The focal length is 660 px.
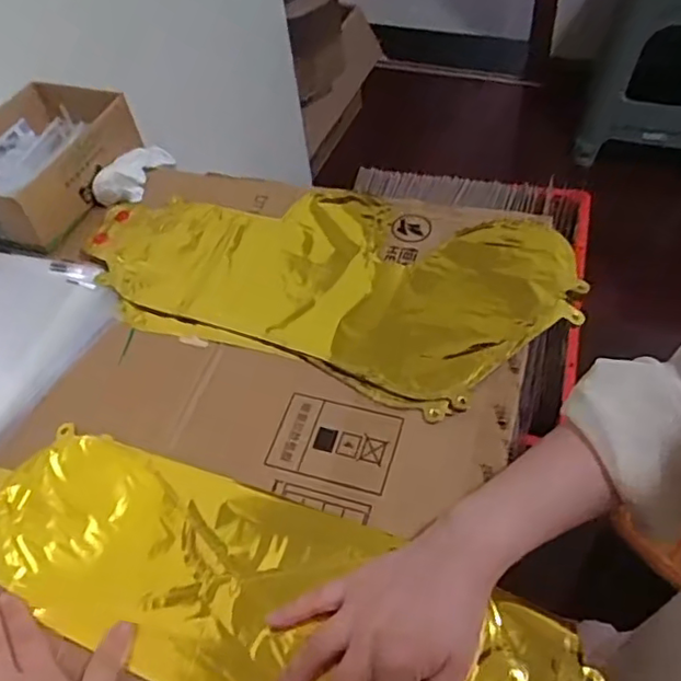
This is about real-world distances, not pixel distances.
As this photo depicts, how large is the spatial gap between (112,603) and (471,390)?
298 mm

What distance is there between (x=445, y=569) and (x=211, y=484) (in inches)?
7.04

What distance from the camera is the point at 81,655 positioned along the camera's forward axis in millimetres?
413

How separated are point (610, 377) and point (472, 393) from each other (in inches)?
4.20

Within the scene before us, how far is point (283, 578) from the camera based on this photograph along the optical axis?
434 millimetres

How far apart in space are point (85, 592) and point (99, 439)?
0.113m

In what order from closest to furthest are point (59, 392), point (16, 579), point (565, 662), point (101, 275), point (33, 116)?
point (565, 662), point (16, 579), point (59, 392), point (101, 275), point (33, 116)

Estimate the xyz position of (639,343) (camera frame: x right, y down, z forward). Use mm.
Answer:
(786, 7, 1740)

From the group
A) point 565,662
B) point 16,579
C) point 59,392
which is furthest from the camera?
point 59,392

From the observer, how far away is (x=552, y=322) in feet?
1.832

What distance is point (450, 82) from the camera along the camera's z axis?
242.2 cm

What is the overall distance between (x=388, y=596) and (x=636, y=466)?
17.6cm

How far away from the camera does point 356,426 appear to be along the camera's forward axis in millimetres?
505

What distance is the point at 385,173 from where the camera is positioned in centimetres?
107.0

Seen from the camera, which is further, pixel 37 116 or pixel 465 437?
pixel 37 116

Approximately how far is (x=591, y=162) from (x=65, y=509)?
203.1 cm

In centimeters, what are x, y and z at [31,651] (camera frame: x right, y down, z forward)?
(-19.2, 19.3, 41.1)

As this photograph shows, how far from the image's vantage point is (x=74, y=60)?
1.152 meters

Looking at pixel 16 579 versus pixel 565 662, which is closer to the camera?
pixel 565 662

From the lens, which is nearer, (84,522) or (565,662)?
(565,662)

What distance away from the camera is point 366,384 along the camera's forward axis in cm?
52.5

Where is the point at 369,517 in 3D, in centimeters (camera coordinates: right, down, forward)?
(2.0, 12.3, 46.0)

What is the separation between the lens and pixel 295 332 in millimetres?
562
